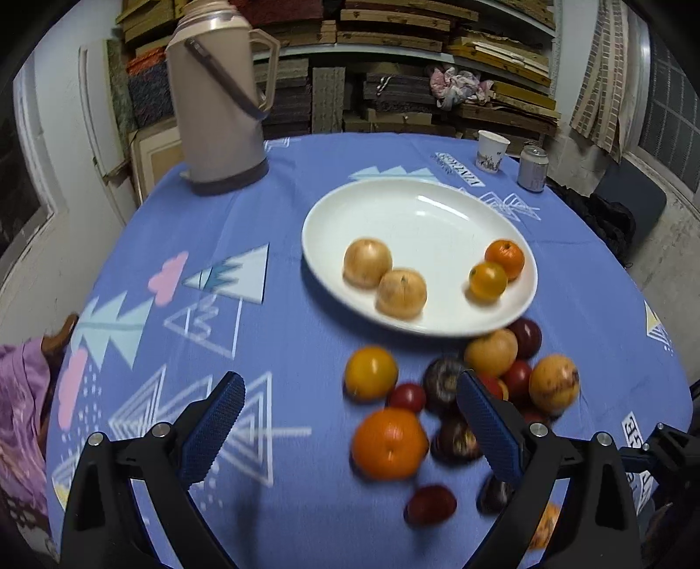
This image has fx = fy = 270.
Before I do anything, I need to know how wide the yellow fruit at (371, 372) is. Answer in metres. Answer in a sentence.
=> Width-wise, the yellow fruit at (371, 372) comes in at 0.038 m.
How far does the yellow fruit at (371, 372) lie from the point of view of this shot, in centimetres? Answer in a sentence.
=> Looking through the camera, the yellow fruit at (371, 372) is about 17.2 cm away.
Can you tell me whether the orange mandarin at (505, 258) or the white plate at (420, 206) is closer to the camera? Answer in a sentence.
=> Between the orange mandarin at (505, 258) and the white plate at (420, 206), the one that comes first in depth is the orange mandarin.
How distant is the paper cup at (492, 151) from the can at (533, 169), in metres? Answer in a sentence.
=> Measured point to point, the can at (533, 169) and the paper cup at (492, 151) are 0.094 m apart.
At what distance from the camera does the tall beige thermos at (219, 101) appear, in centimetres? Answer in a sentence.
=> Relative to the camera, the tall beige thermos at (219, 101) sits at a depth of 29.1 cm.
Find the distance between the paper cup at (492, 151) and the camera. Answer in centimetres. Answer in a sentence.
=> Seen from the camera, the paper cup at (492, 151) lies at a depth of 44.9 cm.
